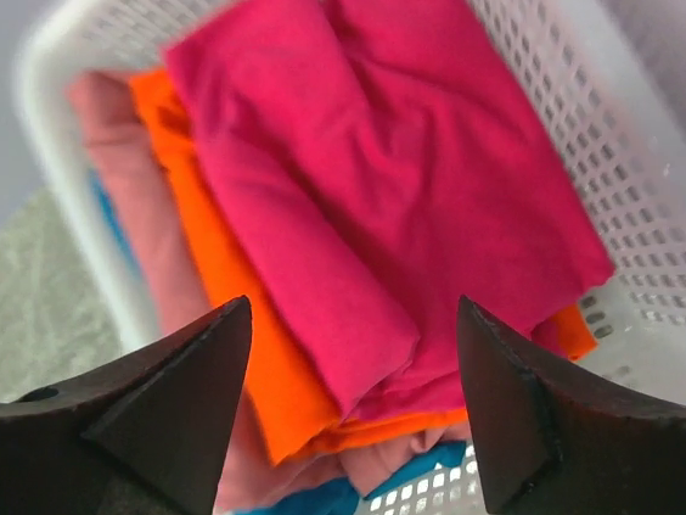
Input: lateral delta fingertips to the white plastic lattice basket at (651, 205)
Use metres.
Output: 0.115 m to the right
Input: What's the spacing between the jaw tips and the crimson-pink cloth t-shirt at (383, 168) in metres?
Output: 0.092 m
Input: What is the projected distance from the fingertips to the white plastic lattice basket at (651, 205) along the approach direction in metres?
Output: 0.052 m
